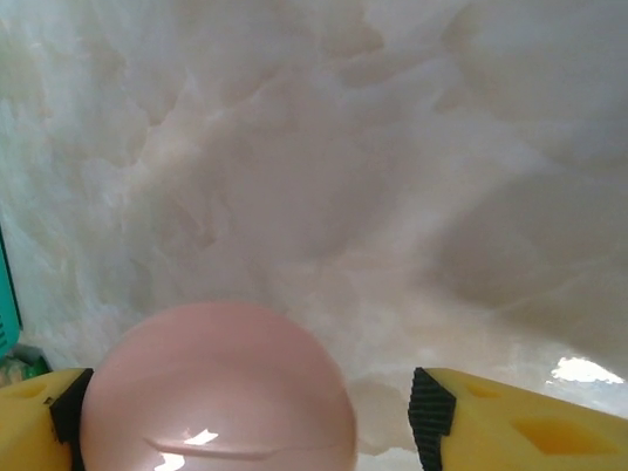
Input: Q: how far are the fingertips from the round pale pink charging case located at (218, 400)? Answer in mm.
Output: About 15 millimeters
